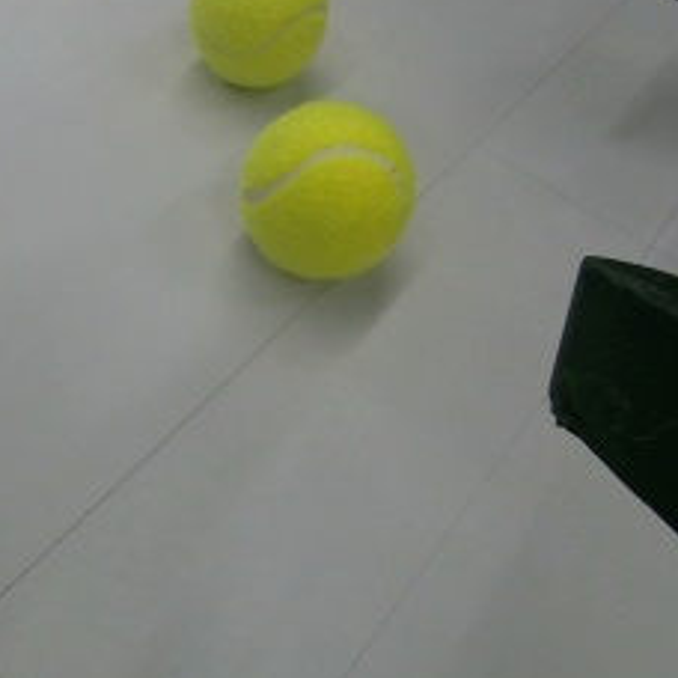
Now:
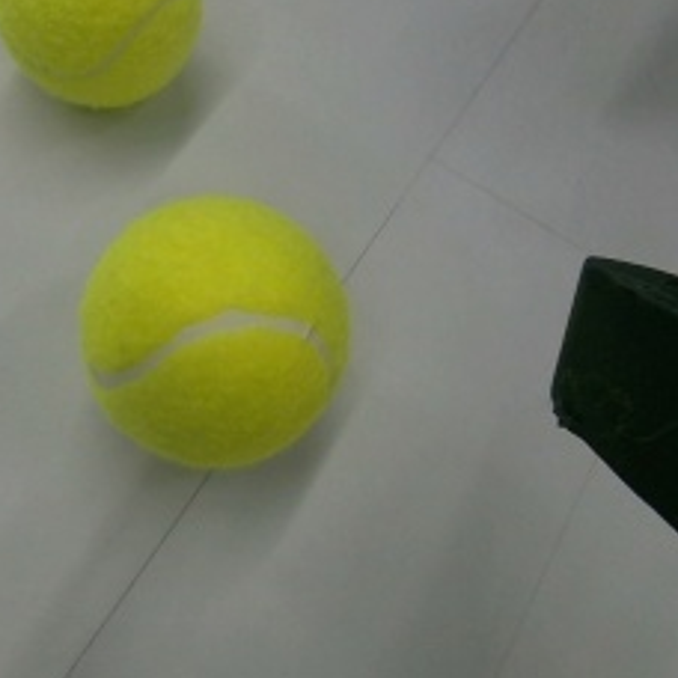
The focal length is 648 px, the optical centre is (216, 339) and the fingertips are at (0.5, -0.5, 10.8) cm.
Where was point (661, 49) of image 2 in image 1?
[651, 99]
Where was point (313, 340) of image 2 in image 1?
[393, 175]
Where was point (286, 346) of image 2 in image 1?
[377, 171]
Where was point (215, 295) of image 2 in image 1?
[336, 133]
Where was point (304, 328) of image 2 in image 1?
[388, 165]
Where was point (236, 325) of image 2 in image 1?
[346, 152]
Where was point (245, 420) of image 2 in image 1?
[347, 215]
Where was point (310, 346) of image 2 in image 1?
[391, 178]
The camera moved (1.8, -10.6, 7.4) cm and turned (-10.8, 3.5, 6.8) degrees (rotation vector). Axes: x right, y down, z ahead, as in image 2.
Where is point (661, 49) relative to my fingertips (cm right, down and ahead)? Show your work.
In image 1: (651, 99)
Lens distortion: small
Without the rotation = (651, 99) rotated by (10.8, -3.5, -6.8) degrees = (595, -92)
Shift in y = -92 - 49 = -141 px
Pixels from centre = -92 - 339 = -431 px
Depth = (focal length * move down - pixels from centre * move ahead) / shift = (648 * (-10.6) - (-431) * 7.4) / (-141) = (-6868.8 - (-3189.4)) / (-141) = -3679.4 / (-141) = 26.1 cm
Right of the camera ≈ 18.1 cm
Down from the camera ≈ -11.9 cm
From the fingertips = (right, down, depth) - fingertips = (18.1, -11.9, 26.1) - (0.5, -0.5, 10.8) = (17.6, -11.4, 15.3) cm
If I closed now, would that point be between the fingertips? no
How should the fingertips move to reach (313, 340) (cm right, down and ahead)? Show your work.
In image 1: (393, 175)
Lens distortion: small
Without the rotation = (393, 175) rotated by (10.8, -3.5, -6.8) degrees = (333, 21)
Shift in y = 21 - 340 = -319 px
Pixels from centre = 21 - 339 = -318 px
Depth = (focal length * move down - pixels from centre * move ahead) / shift = (648 * (-10.6) - (-318) * 7.4) / (-319) = (-6868.8 - (-2353.2)) / (-319) = -4515.6 / (-319) = 14.2 cm
Right of the camera = (x - centre x) * depth / focal length = (313 - 216) * 14.2 / 648 = 2.1 cm
Down from the camera = (y - centre y) * depth / focal length = (340 - 339) * 14.2 / 648 = 0.0 cm
From the fingertips = (right, down, depth) - fingertips = (2.1, 0.0, 14.2) - (0.5, -0.5, 10.8) = (1.6, 0.5, 3.4) cm
If I closed now, would that point be between the fingertips? no
